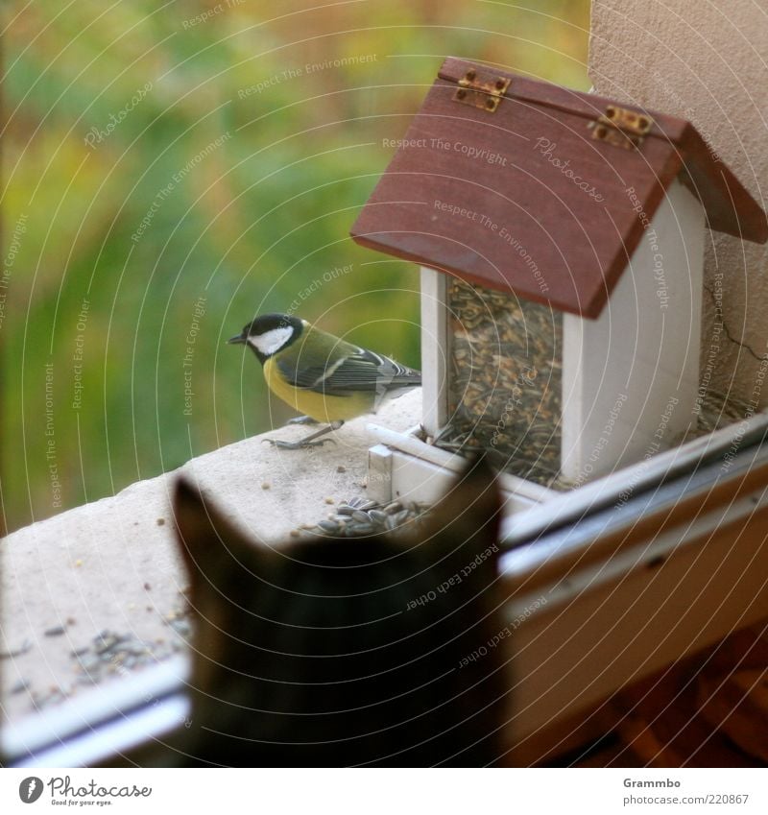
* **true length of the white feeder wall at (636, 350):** 20.9 cm.
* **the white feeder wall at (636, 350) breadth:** 9.7 cm.
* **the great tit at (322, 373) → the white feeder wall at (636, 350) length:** 21.8 cm.
